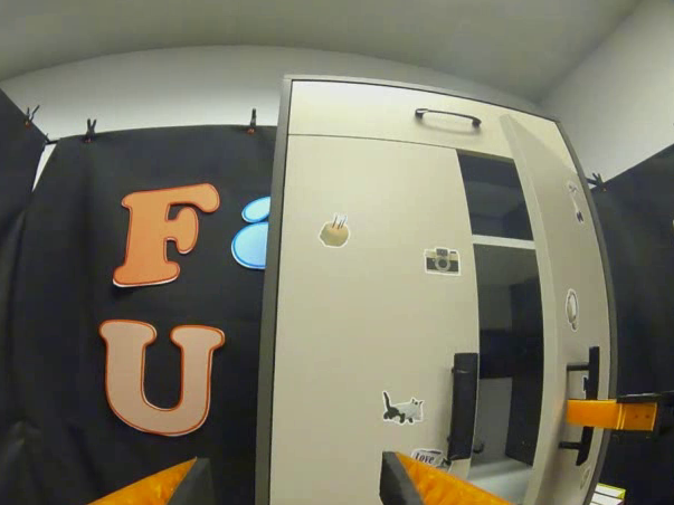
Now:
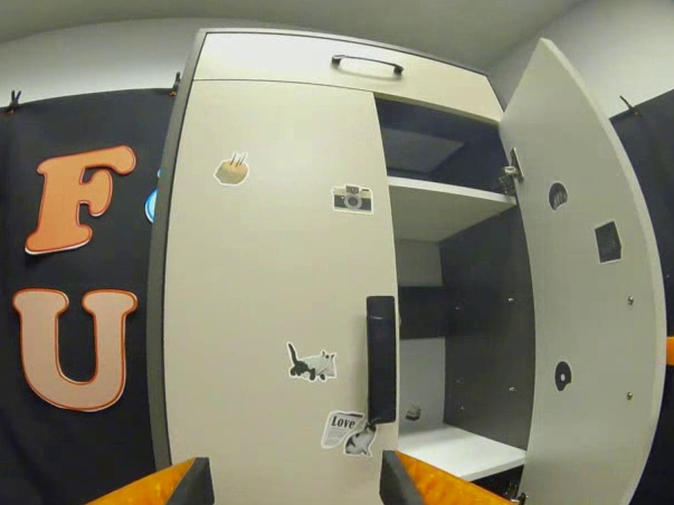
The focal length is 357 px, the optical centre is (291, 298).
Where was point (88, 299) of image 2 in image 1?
[177, 333]
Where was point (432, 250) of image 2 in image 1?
[504, 295]
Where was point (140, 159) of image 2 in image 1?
[223, 198]
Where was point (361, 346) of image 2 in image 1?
[447, 396]
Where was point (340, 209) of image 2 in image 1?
[431, 271]
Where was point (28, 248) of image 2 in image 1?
[116, 280]
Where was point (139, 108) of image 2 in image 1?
[219, 146]
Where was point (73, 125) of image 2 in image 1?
[154, 159]
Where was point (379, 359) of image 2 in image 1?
[461, 406]
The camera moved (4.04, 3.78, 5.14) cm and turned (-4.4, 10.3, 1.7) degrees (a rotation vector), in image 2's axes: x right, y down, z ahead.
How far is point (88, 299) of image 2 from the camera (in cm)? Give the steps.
Same point in image 1: (177, 333)
Lens distortion: too large to triangulate
Depth ≈ 71.7 cm
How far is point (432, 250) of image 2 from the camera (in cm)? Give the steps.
Same point in image 1: (504, 295)
Lens distortion: too large to triangulate
Depth ≈ 71.8 cm
